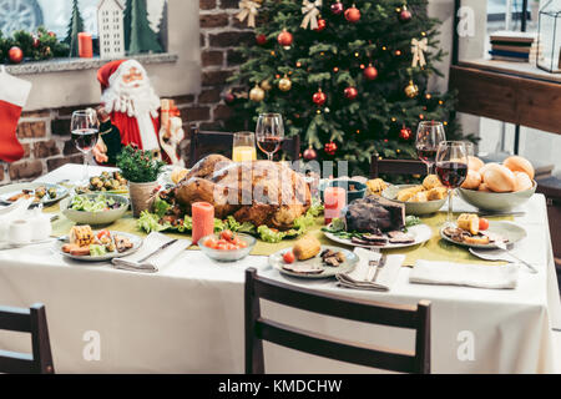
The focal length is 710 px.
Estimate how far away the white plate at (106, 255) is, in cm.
198.6
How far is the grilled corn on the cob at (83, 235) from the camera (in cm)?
201.8
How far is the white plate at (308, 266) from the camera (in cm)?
191.7
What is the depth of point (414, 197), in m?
2.350
